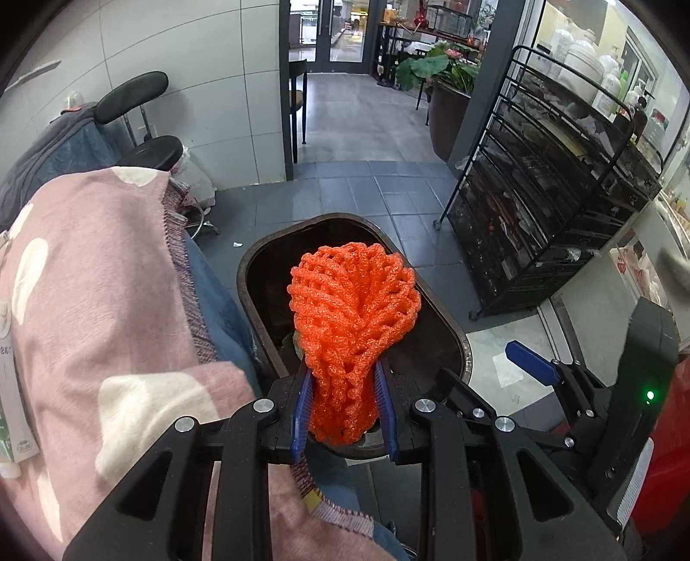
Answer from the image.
how far away is the spot at pixel (403, 177) from the spot at pixel (255, 84)
Measure in centimeters. Leave out the unit.
Answer:
89.5
Looking at this photo, what's the depth of the spot at pixel (255, 84), in centimeters? Leave out the unit.
Answer:
75.7
What's the length of the vector from the spot at pixel (183, 154) to the spot at pixel (225, 96), in centimeters? Leave out the unit.
Answer:
29.0
How much extra distance from the camera does the spot at pixel (196, 196) have compared with the spot at pixel (225, 96), in centimeters? Leave out the unit.
Answer:
19.9
Distance of the spot at pixel (210, 448) from the lens, in centimeters? Leave out the unit.
Answer:
6.1
